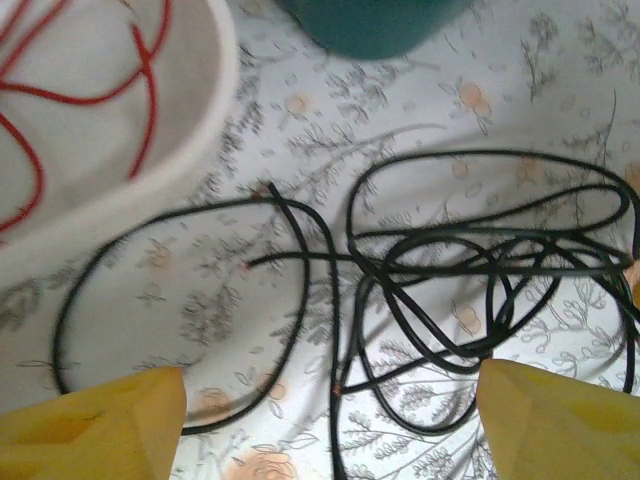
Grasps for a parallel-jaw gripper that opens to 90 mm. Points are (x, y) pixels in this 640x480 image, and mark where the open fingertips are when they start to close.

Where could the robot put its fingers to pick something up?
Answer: [[411, 383], [443, 297]]

